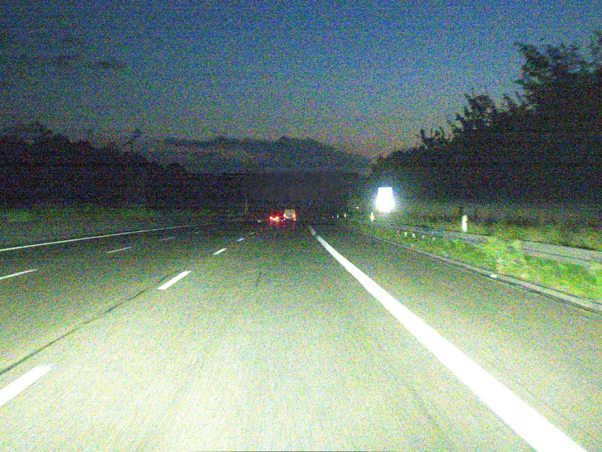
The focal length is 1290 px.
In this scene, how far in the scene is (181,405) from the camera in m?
9.72

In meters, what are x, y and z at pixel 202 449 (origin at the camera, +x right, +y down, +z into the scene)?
(-0.61, 1.38, 8.03)

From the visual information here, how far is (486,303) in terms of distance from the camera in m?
20.6

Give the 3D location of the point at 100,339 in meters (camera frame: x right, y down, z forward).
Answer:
(-2.23, 1.25, 14.29)

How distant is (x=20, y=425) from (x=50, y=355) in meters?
4.00

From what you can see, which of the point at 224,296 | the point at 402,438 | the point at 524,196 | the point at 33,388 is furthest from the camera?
the point at 524,196

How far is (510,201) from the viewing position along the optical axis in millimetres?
48315

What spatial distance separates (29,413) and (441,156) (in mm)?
63750

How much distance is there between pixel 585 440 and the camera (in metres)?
8.59

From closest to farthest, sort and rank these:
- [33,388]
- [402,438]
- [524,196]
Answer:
[402,438], [33,388], [524,196]

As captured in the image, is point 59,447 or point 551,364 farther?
point 551,364

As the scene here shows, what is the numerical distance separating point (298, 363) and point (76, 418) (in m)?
3.71

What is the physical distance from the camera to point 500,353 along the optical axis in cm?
1363

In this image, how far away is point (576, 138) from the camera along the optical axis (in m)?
36.5

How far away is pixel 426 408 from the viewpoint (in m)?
9.88

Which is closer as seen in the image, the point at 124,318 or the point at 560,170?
the point at 124,318

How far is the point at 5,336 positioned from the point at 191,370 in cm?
350

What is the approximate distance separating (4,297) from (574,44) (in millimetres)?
25526

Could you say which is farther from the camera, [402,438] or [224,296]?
[224,296]

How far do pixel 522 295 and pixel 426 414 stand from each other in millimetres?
13527

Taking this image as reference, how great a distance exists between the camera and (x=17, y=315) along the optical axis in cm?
1732

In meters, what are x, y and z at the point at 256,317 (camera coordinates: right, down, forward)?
(-0.60, 1.22, 17.27)

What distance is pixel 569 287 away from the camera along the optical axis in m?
23.2
